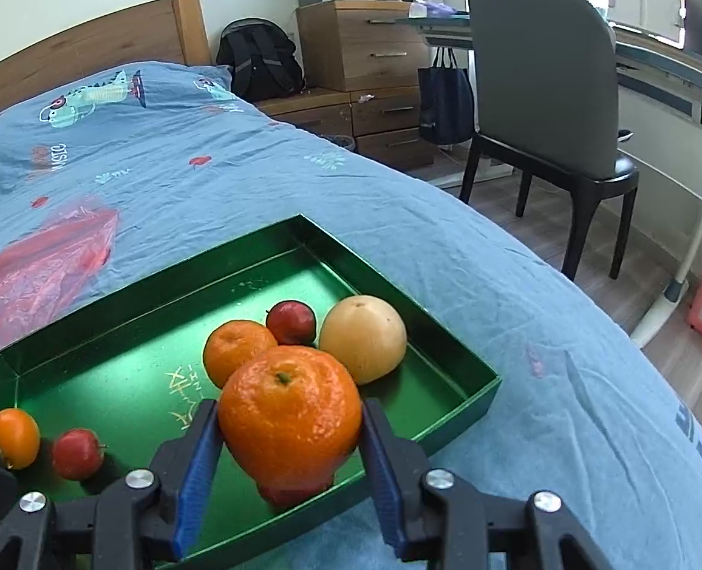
Could you estimate how far point (51, 425) is from the camera (centimetres)? Answer in JSON.
Answer:
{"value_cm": 18.3}
Okay, point (345, 68) versus point (217, 264): which one's closer to the camera? Answer in JSON.
Answer:
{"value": "point (217, 264)"}
How far would I have to move to get from point (376, 226) to point (217, 264) in a straight line (centimetres)? Answer in JSON.
Answer:
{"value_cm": 14.8}
